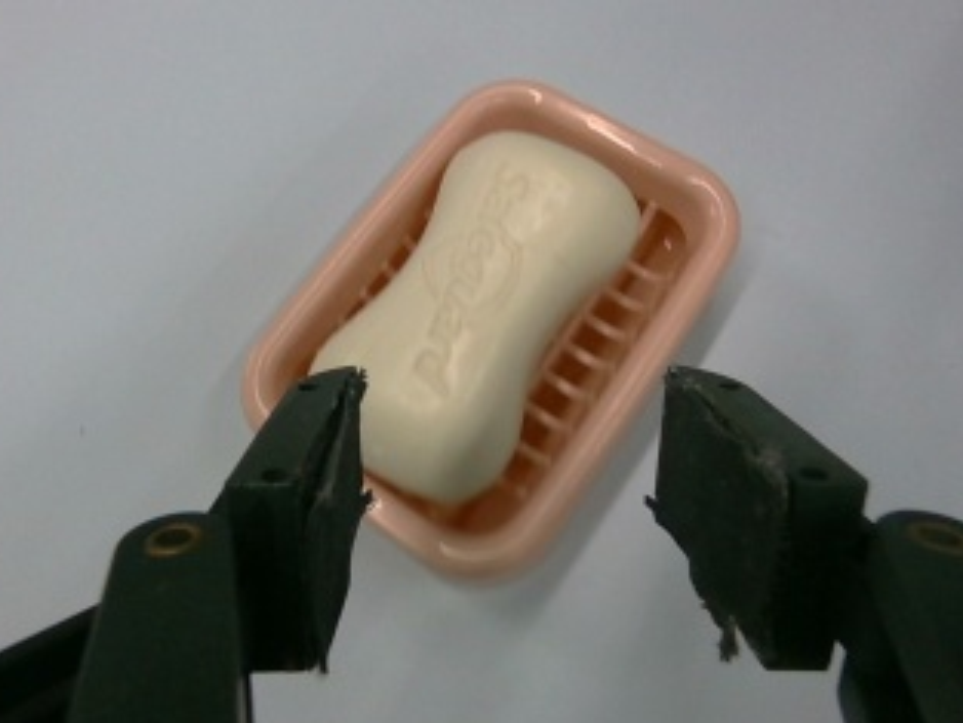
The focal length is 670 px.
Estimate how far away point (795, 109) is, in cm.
21.8
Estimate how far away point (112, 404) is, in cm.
20.0
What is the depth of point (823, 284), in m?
0.198
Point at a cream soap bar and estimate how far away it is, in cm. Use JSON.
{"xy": [524, 247], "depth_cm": 16.3}
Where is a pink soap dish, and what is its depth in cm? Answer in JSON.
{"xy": [478, 539], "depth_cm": 15.5}
